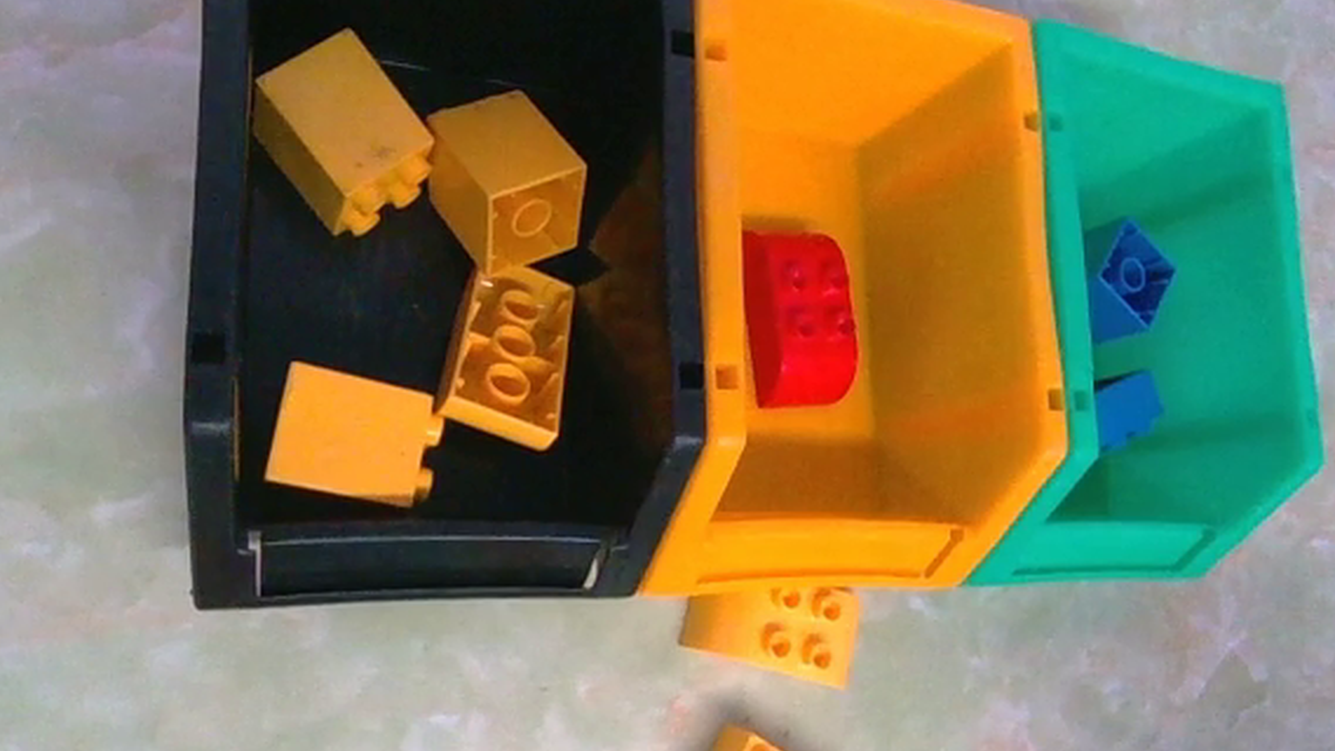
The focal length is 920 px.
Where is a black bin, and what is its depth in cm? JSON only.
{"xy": [224, 264], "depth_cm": 19.3}
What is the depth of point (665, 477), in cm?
23.7
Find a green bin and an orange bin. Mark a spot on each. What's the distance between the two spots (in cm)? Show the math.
Green bin: at (1230, 264), depth ≈ 34.2 cm
Orange bin: at (878, 123), depth ≈ 33.5 cm
Gap in the image plane ≈ 14.3 cm
Depth gap = 34.2 − 33.5 = 0.7 cm
Total distance = √(gap in the image plane² + depth gap²) = √(14.3² + 0.7²) = 14.3 cm
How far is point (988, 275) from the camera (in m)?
0.293
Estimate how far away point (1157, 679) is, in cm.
38.8
